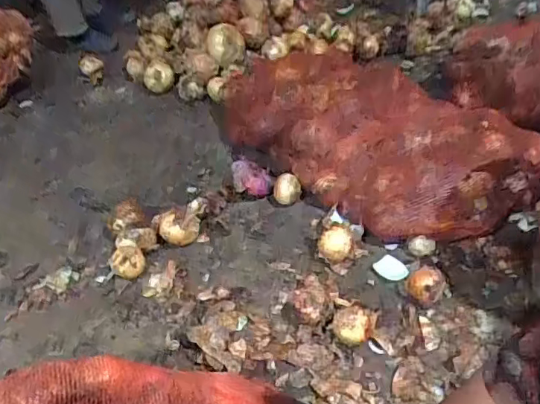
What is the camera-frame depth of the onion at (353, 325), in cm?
83.4
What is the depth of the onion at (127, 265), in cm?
98.2
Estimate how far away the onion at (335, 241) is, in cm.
96.8
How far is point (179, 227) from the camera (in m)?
0.992
